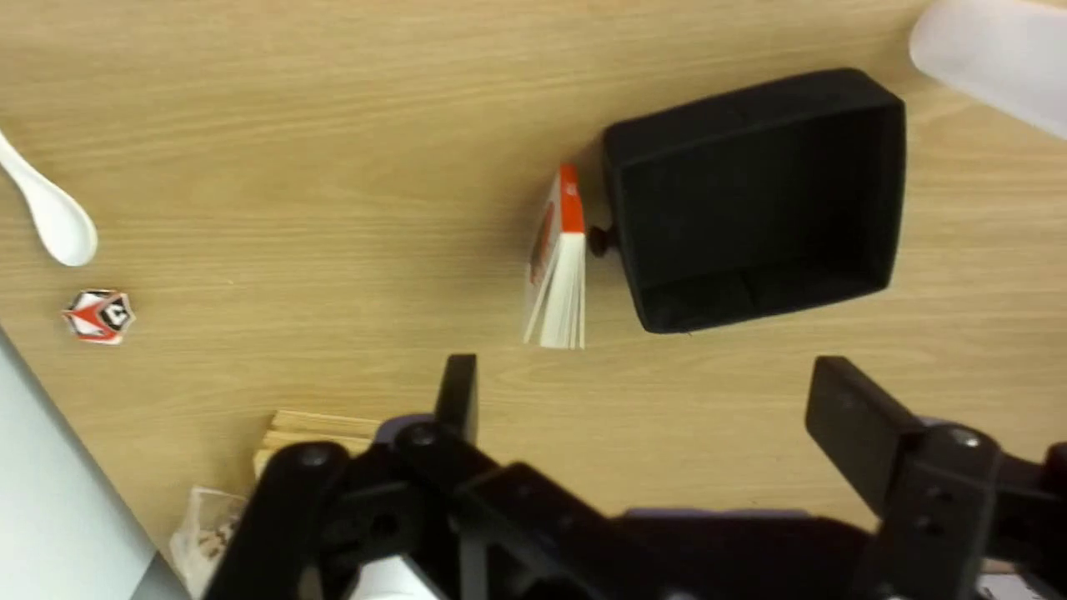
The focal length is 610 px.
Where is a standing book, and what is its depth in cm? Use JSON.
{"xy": [564, 259], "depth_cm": 36.9}
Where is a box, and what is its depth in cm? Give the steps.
Location: (749, 116)
Edges: (728, 92), (778, 314)
Span in pixels = √((778 − 728)² + (314 − 92)²) = 228 px
Physical span ≈ 15.2 cm
Depth = focal length × physical span ÷ span in pixels = 610 × 15.2 ÷ 228 = 40.7 cm
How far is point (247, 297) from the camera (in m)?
0.507
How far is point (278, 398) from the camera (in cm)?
57.1
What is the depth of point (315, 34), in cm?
39.1
